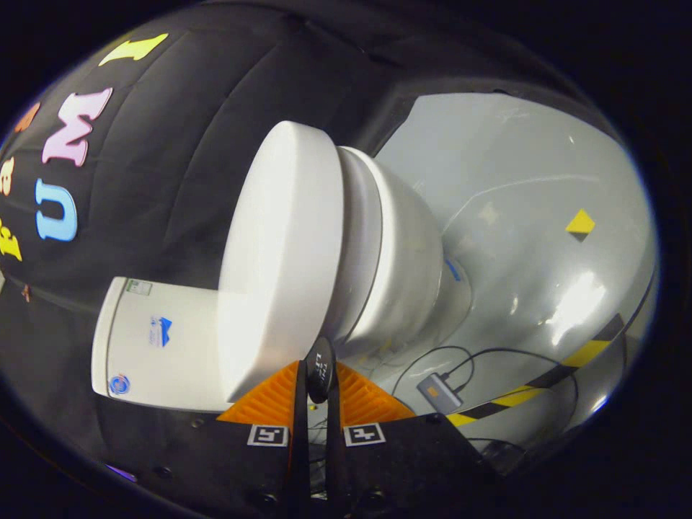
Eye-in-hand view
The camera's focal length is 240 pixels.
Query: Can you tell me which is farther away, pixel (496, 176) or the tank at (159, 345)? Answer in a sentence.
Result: In terms of distance to the camera, between pixel (496, 176) and the tank at (159, 345) the larger belongs to pixel (496, 176).
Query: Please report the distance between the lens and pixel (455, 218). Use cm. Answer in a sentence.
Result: The camera sees pixel (455, 218) at a depth of 45.4cm.
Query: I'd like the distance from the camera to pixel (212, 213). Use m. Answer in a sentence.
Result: The z-distance from the camera to pixel (212, 213) is 0.748m.
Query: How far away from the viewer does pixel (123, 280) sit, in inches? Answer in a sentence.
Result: Along the camera's viewing axis, pixel (123, 280) is 14.2in out.
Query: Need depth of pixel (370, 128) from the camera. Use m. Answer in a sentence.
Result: From the viewpoint of this photo, pixel (370, 128) is 0.736m away.
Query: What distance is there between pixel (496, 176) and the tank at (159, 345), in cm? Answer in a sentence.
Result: The Euclidean distance from pixel (496, 176) to the tank at (159, 345) measures 77.8cm.
